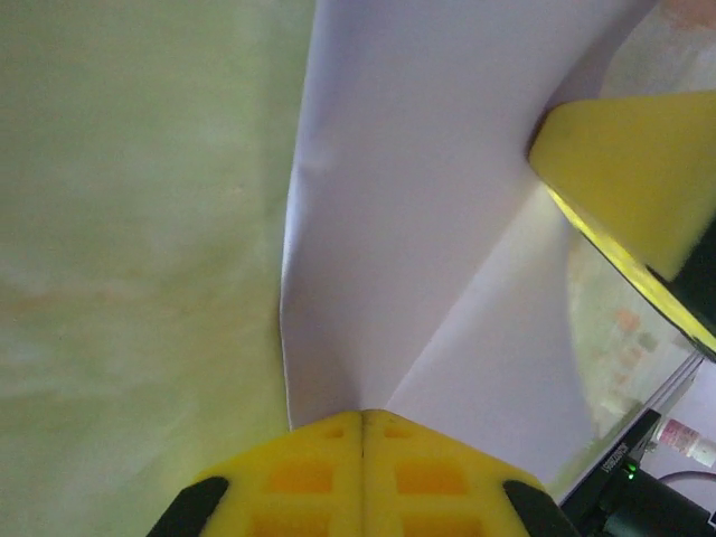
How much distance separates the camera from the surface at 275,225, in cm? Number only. 6.4
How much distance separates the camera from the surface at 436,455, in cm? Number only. 7.1
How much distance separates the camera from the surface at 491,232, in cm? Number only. 10.5
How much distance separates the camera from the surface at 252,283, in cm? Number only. 6.5
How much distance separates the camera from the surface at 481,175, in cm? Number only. 9.3
